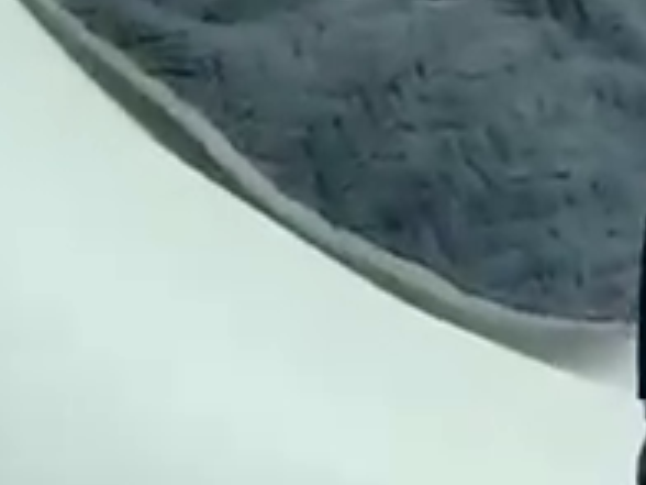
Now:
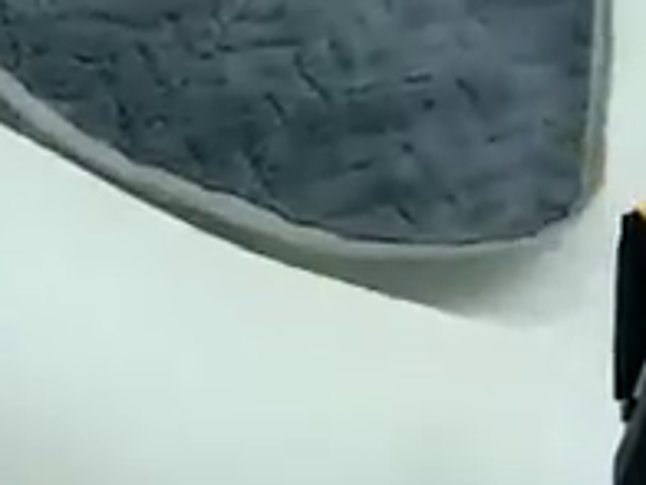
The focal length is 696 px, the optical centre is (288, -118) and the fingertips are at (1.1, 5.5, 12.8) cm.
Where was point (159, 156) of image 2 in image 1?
[357, 223]
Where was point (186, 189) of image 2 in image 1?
[377, 254]
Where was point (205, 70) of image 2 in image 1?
[389, 146]
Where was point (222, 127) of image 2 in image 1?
[406, 201]
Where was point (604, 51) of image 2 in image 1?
out of view
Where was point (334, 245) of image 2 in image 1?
[490, 312]
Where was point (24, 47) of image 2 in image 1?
[234, 108]
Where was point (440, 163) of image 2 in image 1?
[576, 250]
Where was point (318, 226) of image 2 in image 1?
[481, 295]
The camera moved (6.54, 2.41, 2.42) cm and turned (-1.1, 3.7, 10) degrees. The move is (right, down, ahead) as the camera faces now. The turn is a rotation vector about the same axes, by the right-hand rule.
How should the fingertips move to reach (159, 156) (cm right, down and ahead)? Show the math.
Same point in image 1: (357, 223)
Lens distortion: too large to triangulate
Estimated depth: about 19.2 cm
Right of the camera: about -3.8 cm
Down from the camera: about 8.1 cm
Offset = (right, down, depth) - fingertips = (-3.8, 8.1, 19.2) - (1.1, 5.5, 12.8) = (-4.9, 2.6, 6.4) cm
Is that point where the fingertips would close? no
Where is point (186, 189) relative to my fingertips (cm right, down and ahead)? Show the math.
Same point in image 1: (377, 254)
Lens distortion: too large to triangulate
Estimated depth: about 18.4 cm
Right of the camera: about -2.9 cm
Down from the camera: about 8.8 cm
Offset = (right, down, depth) - fingertips = (-2.9, 8.8, 18.4) - (1.1, 5.5, 12.8) = (-4.0, 3.3, 5.6) cm
Is that point where the fingertips would close? no
